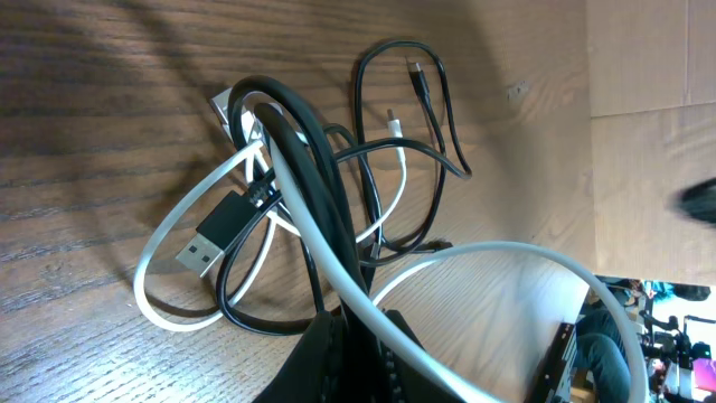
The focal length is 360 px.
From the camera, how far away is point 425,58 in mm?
296

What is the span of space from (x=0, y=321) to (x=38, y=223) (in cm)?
3.1

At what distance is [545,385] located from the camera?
53.8cm

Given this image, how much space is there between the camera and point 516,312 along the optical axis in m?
0.470

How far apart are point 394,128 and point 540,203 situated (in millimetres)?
388

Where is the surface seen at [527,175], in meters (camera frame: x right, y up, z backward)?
(0.230, 0.037, -0.499)

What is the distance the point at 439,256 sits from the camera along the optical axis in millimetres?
311

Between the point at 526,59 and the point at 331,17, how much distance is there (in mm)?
374

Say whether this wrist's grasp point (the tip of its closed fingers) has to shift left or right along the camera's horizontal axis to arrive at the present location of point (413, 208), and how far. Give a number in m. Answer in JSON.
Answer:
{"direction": "right", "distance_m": 0.042}

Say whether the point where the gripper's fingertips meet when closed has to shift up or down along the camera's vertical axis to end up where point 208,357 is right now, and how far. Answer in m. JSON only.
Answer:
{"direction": "down", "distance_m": 0.036}

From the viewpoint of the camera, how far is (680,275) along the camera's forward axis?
825mm

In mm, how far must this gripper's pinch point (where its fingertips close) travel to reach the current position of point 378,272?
158

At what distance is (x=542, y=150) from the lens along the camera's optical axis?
549mm

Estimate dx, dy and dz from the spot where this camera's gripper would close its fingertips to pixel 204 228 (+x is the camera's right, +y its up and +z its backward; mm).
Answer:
(-58, 24, -40)

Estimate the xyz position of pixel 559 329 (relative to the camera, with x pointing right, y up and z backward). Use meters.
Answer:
(0.357, -0.229, -0.647)

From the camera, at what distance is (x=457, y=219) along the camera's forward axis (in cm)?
34.1

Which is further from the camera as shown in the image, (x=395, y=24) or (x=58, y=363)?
(x=395, y=24)

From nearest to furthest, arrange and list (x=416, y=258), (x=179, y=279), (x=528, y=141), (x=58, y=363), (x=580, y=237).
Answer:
(x=58, y=363) < (x=179, y=279) < (x=416, y=258) < (x=528, y=141) < (x=580, y=237)

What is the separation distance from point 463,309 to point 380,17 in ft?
0.882

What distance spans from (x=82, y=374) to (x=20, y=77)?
10.1cm

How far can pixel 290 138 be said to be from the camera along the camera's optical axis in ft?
0.255

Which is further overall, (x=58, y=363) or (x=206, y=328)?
(x=206, y=328)

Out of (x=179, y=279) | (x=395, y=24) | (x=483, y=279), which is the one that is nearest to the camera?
(x=179, y=279)

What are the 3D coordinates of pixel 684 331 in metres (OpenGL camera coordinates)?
(2.110, -0.848, -2.348)

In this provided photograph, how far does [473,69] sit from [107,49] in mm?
320

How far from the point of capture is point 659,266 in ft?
2.765

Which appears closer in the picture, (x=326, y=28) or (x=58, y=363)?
(x=58, y=363)
